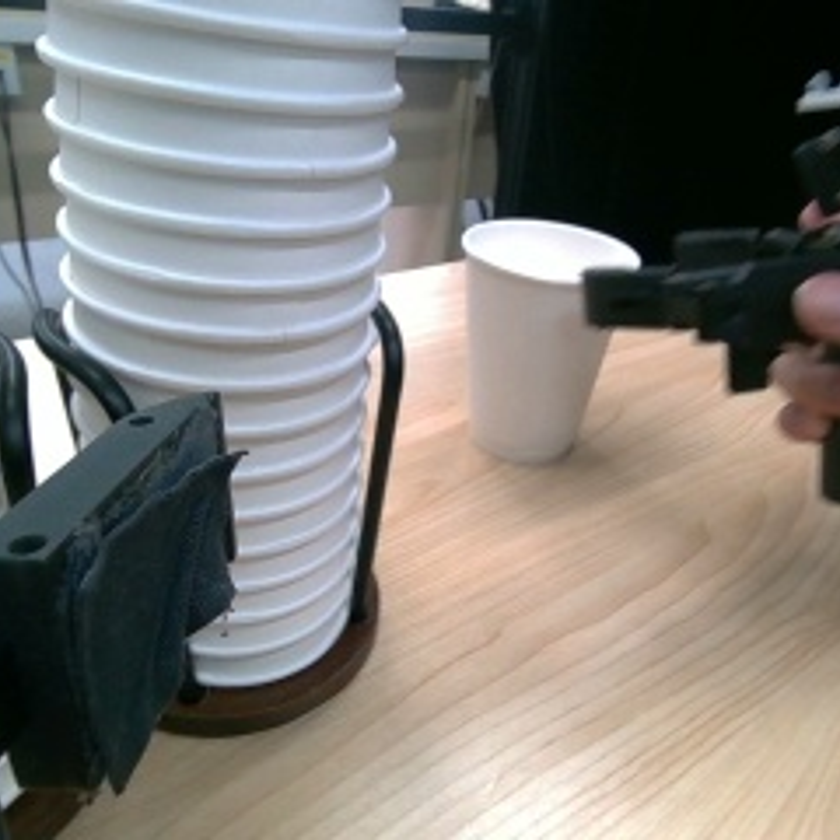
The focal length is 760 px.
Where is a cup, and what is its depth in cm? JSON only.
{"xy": [537, 341], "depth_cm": 36.2}
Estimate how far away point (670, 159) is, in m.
1.350
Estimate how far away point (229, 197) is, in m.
0.171
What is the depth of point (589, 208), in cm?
152.5
